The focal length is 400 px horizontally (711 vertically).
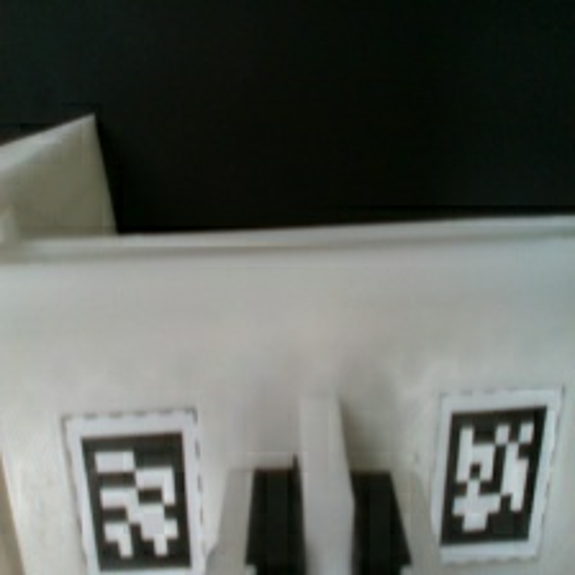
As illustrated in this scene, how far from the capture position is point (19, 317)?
0.099 meters

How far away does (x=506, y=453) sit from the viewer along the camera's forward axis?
113mm

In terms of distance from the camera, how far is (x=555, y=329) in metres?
0.106

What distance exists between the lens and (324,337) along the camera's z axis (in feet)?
0.340

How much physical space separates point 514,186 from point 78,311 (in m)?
0.132

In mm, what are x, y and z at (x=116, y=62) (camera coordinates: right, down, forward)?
(-52, -37, 120)

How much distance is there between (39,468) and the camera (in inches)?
4.26

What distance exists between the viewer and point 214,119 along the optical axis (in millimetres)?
125

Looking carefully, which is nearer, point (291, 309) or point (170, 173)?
point (291, 309)

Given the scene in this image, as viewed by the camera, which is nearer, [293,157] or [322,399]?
[322,399]

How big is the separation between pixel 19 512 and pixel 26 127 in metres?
0.063

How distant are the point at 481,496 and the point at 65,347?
0.373 feet

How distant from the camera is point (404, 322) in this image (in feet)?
0.340

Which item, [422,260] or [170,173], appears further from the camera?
[170,173]

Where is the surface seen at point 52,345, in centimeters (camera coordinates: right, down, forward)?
(-5.9, 0.9, 10.1)

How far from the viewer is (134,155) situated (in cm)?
12.6

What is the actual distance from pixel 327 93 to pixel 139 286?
0.210ft

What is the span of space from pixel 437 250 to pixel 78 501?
0.102 meters

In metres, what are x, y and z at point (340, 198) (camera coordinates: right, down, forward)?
(0.016, -0.015, 0.132)

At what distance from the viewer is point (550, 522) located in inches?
4.61

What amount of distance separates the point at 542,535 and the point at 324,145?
92 millimetres
